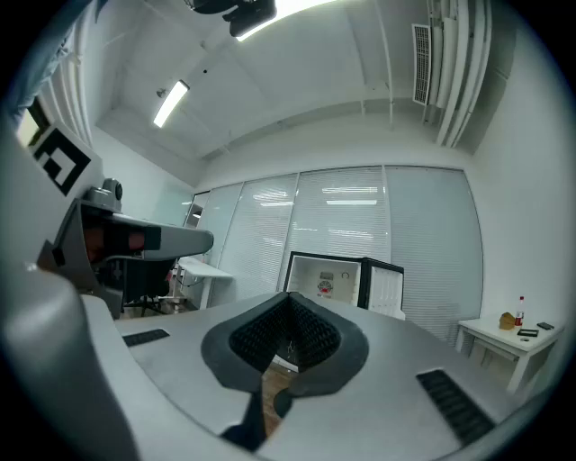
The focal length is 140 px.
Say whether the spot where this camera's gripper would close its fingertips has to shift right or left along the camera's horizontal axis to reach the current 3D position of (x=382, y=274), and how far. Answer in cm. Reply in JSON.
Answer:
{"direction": "right", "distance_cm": 50.8}

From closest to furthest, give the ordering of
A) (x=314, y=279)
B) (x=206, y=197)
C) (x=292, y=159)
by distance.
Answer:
1. (x=314, y=279)
2. (x=292, y=159)
3. (x=206, y=197)

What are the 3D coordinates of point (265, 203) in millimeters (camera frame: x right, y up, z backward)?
(-359, 291, -1921)

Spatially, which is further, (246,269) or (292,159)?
(292,159)

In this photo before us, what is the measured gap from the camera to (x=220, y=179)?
276.9 centimetres

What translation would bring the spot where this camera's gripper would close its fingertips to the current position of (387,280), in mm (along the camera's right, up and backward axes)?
(555, -264, -536)

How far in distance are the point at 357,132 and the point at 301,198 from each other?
128.1 centimetres

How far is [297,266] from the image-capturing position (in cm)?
80.4

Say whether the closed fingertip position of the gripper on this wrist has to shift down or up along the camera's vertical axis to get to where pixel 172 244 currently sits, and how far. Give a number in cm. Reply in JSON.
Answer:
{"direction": "up", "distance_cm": 3.6}

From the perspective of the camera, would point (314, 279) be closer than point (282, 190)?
Yes

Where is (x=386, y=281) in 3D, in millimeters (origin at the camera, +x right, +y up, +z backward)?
(538, -320, -638)

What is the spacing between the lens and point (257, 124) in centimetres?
220.5

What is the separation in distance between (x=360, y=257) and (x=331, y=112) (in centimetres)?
228.3

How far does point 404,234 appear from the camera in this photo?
1063 millimetres

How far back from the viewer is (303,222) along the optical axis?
1.569 meters

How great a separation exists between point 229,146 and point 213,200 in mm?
1459

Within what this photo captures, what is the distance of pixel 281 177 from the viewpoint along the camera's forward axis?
76.84 inches

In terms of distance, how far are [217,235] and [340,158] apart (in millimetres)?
2256

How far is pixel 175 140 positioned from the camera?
2.583 m

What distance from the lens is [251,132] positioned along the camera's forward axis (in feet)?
8.213

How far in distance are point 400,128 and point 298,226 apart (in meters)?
1.974

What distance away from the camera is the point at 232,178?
2528 mm

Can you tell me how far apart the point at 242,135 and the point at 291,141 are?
1174 mm

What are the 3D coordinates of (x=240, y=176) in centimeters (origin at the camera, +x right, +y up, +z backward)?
(-93.2, 89.4, -241.8)

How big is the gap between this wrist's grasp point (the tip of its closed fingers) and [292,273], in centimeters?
69.5

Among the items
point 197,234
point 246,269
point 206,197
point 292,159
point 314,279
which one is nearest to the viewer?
point 197,234
